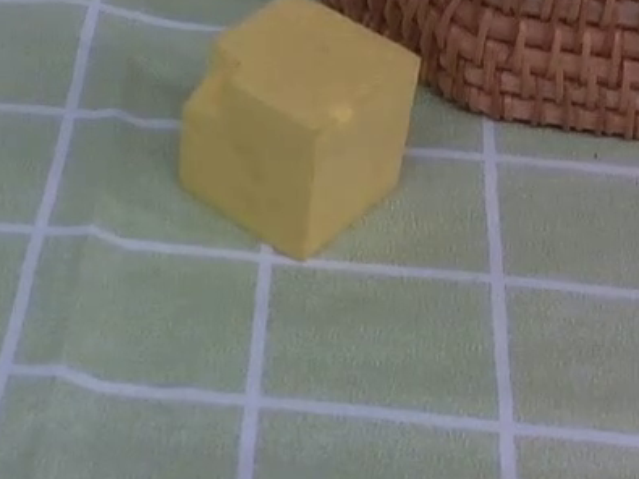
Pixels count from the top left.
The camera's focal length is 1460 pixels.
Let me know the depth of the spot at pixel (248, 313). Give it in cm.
approximately 29.1 cm

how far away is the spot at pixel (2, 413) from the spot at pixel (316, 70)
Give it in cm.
approximately 9.1 cm

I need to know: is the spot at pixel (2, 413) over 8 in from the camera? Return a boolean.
true

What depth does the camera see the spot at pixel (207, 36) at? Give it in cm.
approximately 35.9 cm

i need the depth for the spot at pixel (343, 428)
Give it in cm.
approximately 27.2 cm

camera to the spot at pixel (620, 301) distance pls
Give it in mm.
approximately 306 mm

